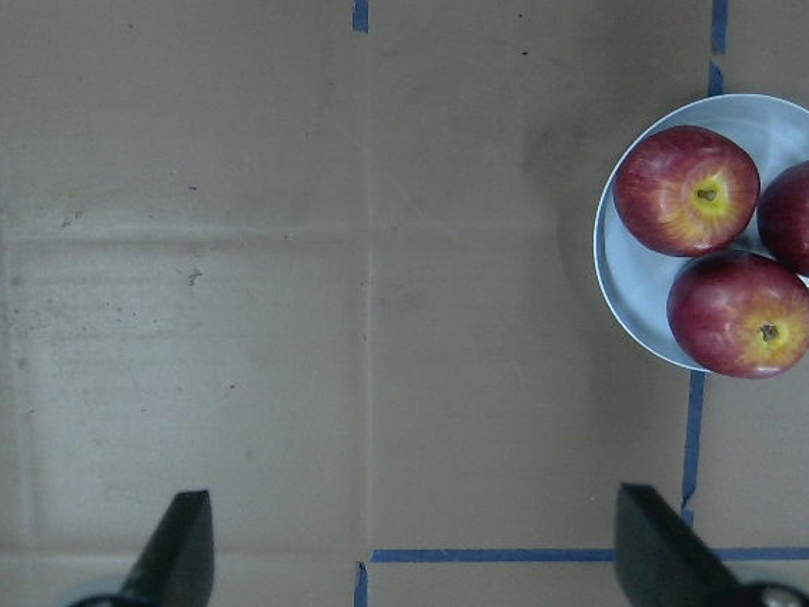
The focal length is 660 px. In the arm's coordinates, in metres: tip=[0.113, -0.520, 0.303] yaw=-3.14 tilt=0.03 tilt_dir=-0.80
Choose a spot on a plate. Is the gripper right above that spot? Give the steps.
Plate: at (775, 129)
Spot straight below the gripper: (388, 315)
Offset right in the picture ≈ 0.258 m
Offset up in the picture ≈ 0.124 m
Picture right, in the arm's axes = (cos(yaw), sin(yaw)) = (cos(-3.14), sin(-3.14)) = (-1.000, -0.002)
Picture up, in the arm's axes = (-sin(yaw), cos(yaw)) = (0.002, -1.000)
Move = offset right · picture right + offset up · picture up = 0.258 · (-1.000, -0.002) + 0.124 · (0.002, -1.000) = (-0.258, -0.125) m
Target = tip + move = (0.113, -0.520) + (-0.258, -0.125) = (-0.145, -0.645) m
Distance to move = √((-0.258)² + (-0.125)²) = 0.287 m
Lined up (within 0.02 m)? 0.287 ≥ 0.02, so no
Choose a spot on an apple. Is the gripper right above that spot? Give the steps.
Apple: at (687, 186)
Spot straight below the gripper: (388, 315)
Offset right in the picture ≈ 0.171 m
Offset up in the picture ≈ 0.085 m
Picture right, in the arm's axes = (cos(yaw), sin(yaw)) = (cos(-3.14), sin(-3.14)) = (-1.000, -0.002)
Picture up, in the arm's axes = (-sin(yaw), cos(yaw)) = (0.002, -1.000)
Move = offset right · picture right + offset up · picture up = 0.171 · (-1.000, -0.002) + 0.085 · (0.002, -1.000) = (-0.171, -0.085) m
Target = tip + move = (0.113, -0.520) + (-0.171, -0.085) = (-0.058, -0.605) m
Distance to move = √((-0.171)² + (-0.085)²) = 0.191 m
Lined up (within 0.02 m)? 0.191 ≥ 0.02, so no
